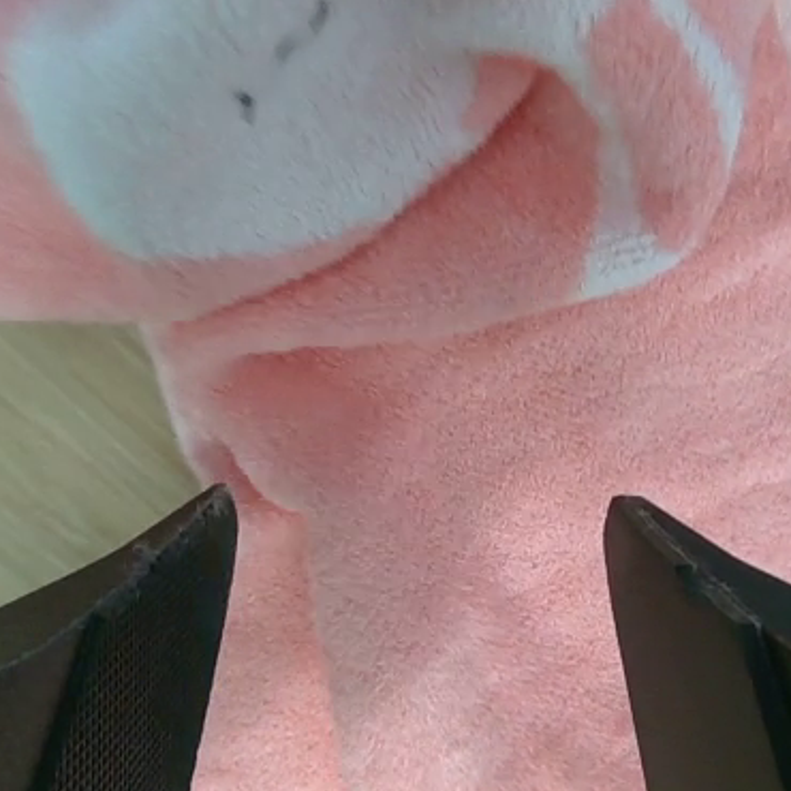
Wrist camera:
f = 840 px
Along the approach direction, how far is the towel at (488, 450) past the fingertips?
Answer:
About 30 mm
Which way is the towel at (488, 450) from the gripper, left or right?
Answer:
Right
